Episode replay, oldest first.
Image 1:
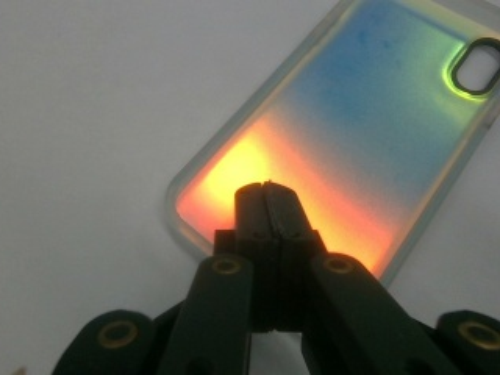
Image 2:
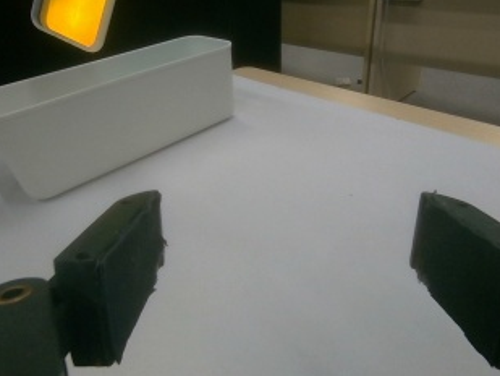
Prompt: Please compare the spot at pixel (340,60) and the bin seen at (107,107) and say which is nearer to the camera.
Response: the bin seen at (107,107)

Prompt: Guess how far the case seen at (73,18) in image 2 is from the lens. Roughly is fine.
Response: Around 32 centimetres.

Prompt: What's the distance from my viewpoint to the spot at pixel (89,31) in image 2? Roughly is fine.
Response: 32 centimetres from the camera.

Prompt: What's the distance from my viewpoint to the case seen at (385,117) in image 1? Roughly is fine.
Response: 14 centimetres or so.

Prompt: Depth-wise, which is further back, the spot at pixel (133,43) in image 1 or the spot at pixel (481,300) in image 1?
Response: I think the spot at pixel (133,43) in image 1.

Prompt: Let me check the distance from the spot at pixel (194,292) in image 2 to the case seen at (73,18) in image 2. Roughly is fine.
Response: Roughly 27 centimetres in a straight line.

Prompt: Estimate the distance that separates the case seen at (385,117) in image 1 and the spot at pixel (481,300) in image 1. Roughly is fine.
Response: About 7 centimetres, straight-line.

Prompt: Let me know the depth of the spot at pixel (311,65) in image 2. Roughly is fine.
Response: Its depth is about 204 centimetres.

